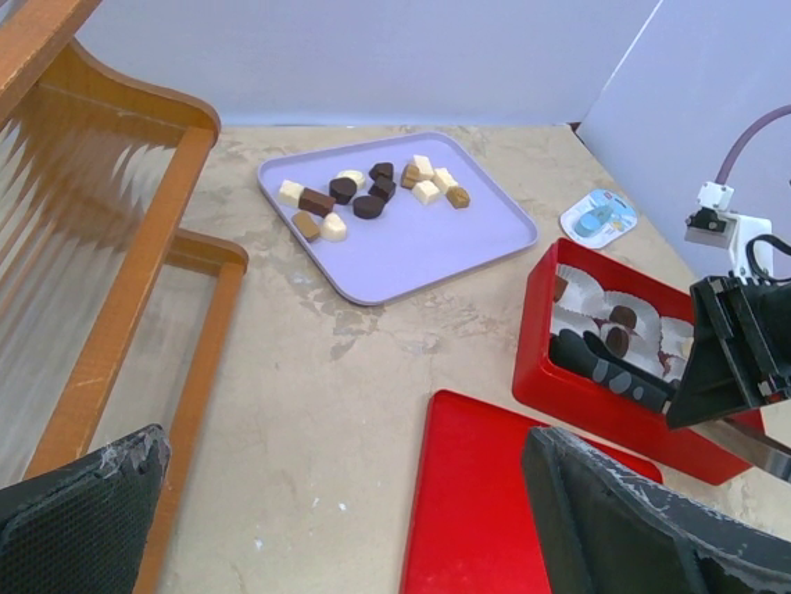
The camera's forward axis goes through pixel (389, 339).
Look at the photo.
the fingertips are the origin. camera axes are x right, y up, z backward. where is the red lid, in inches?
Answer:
(3.0, -6.7, -12.2)
